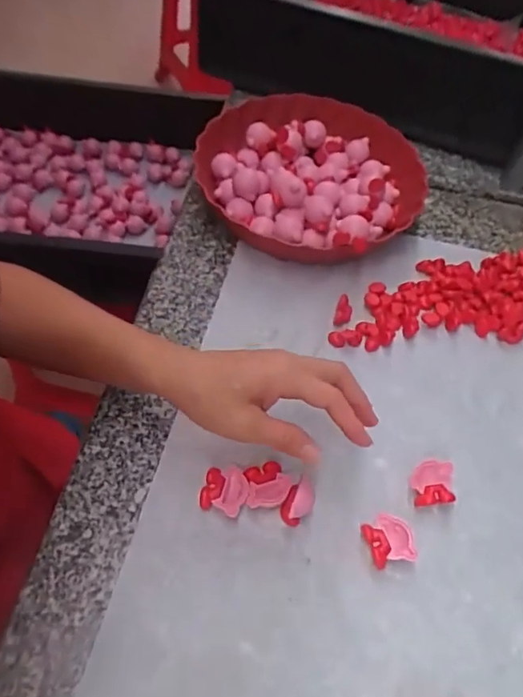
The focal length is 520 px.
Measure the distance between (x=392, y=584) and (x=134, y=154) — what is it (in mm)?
866

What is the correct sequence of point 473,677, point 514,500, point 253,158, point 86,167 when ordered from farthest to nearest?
point 86,167 → point 253,158 → point 514,500 → point 473,677

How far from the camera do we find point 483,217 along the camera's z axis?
2.018 ft

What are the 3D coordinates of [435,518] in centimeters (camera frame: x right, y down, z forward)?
(13.4, 13.2, 40.1)

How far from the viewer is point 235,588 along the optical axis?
359 millimetres

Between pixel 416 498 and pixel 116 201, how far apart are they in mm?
700

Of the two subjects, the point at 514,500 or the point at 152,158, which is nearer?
the point at 514,500

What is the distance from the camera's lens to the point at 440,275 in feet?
1.747

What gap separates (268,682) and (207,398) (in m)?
0.186

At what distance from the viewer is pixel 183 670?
0.329m

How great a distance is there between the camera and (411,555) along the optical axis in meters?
0.369

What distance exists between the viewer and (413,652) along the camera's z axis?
1.131ft

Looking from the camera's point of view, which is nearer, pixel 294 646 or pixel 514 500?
pixel 294 646

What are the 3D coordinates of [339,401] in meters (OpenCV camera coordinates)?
(0.051, 0.034, 0.337)

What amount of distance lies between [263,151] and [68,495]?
419mm

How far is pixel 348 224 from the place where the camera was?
0.494m

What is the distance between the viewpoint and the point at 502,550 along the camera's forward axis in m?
0.392

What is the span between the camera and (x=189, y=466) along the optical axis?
0.401 m

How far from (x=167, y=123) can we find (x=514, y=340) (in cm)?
81.9

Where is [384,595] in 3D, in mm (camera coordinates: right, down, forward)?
(86, 173, 364)

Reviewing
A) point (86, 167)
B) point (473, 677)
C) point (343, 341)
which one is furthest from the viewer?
point (86, 167)

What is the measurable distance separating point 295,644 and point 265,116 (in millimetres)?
526

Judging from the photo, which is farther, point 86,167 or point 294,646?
point 86,167
